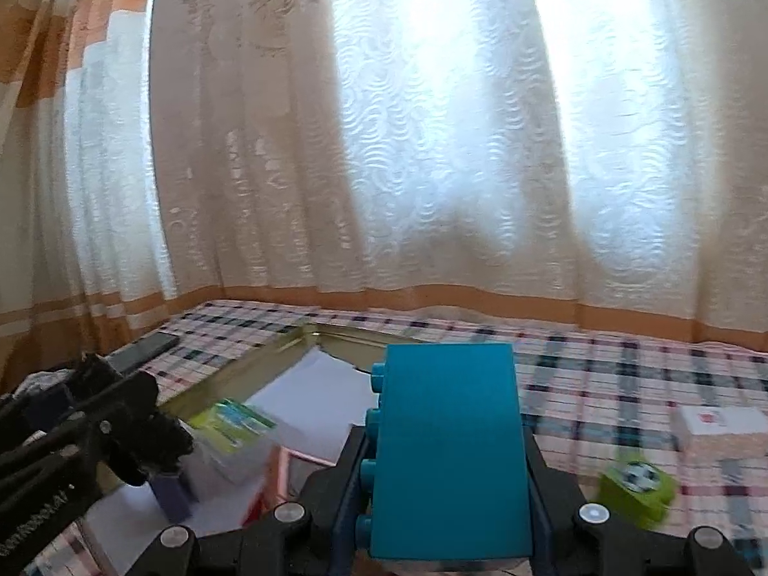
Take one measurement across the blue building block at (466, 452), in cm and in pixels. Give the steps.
True size: about 3.7 cm
Edge pixels: (376, 454), (524, 451)
Apparent size = sqrt((524 - 376)^2 + (454 - 451)^2) = 148 px
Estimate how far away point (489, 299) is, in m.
0.501
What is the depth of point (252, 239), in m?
0.582
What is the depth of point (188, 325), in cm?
55.2
